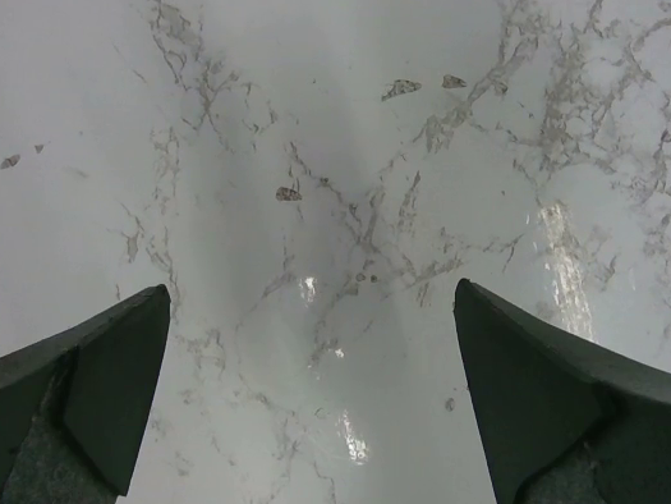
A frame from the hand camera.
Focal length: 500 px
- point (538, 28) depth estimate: 0.193 metres.
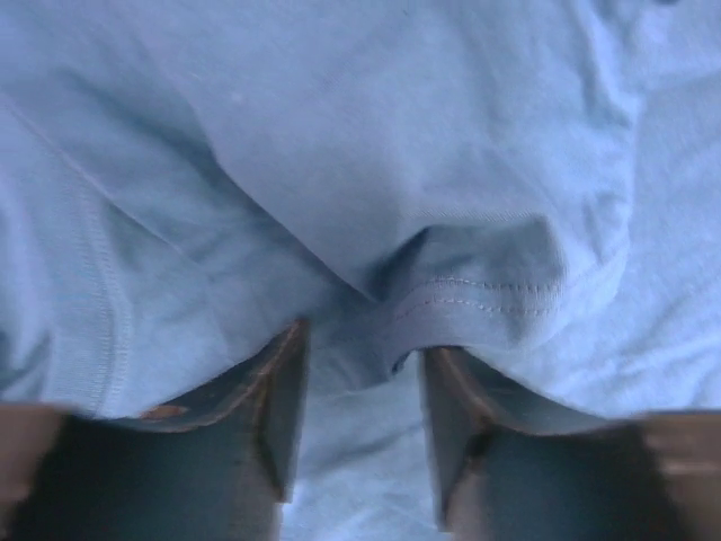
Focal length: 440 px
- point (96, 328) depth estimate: 0.158 metres.
